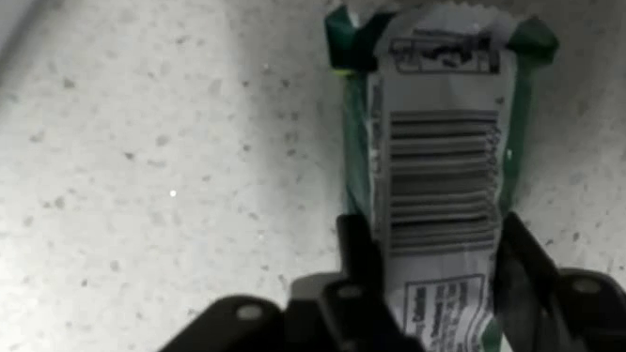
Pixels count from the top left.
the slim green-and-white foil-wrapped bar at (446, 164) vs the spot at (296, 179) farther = spot at (296, 179)
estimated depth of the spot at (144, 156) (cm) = 16
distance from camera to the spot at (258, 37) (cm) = 16
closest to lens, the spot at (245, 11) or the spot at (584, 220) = spot at (245, 11)
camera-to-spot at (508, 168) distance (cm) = 15
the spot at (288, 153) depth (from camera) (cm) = 17
